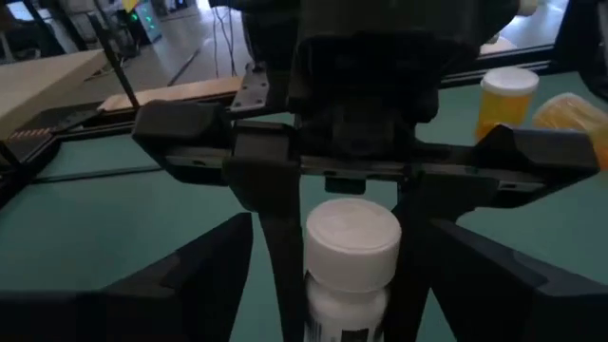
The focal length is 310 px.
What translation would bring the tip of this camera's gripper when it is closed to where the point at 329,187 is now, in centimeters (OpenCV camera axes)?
(0.1, -1.2, 4.1)

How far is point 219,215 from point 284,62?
0.732 feet

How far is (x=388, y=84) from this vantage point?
11.1cm

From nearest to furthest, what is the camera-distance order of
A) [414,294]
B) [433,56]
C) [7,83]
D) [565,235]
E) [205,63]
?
[433,56], [414,294], [565,235], [7,83], [205,63]

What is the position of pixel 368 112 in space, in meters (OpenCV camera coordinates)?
(0.024, -0.024, 0.119)

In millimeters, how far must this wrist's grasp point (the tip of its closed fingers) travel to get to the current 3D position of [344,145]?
32

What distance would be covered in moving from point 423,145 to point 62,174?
0.48m

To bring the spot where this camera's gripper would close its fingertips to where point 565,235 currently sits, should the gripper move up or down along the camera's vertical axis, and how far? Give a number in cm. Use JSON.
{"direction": "down", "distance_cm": 2.7}

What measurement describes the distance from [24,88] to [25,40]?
470.2cm

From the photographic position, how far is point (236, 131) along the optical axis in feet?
0.40

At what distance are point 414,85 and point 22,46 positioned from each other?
5.03 metres

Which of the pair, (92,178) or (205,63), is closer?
(92,178)

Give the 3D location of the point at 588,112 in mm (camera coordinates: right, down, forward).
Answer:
(250, -54, 271)

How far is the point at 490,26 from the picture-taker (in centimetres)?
8.5

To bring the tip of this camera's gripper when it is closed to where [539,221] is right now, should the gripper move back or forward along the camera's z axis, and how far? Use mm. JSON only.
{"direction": "forward", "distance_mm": 132}

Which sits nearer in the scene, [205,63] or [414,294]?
[414,294]

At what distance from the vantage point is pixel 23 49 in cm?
358.1

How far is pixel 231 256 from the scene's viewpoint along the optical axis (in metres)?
0.08

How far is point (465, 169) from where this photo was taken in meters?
0.12

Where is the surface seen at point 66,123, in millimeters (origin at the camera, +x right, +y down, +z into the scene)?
(-390, -82, 492)

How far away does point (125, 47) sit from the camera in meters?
3.96

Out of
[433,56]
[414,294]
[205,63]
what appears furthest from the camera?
[205,63]

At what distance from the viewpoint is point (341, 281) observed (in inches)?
3.75

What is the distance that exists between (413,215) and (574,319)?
7.3 cm

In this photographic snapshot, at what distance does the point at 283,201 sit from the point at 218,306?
51 millimetres

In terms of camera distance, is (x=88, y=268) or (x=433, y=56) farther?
(x=88, y=268)

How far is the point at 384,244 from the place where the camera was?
0.09m
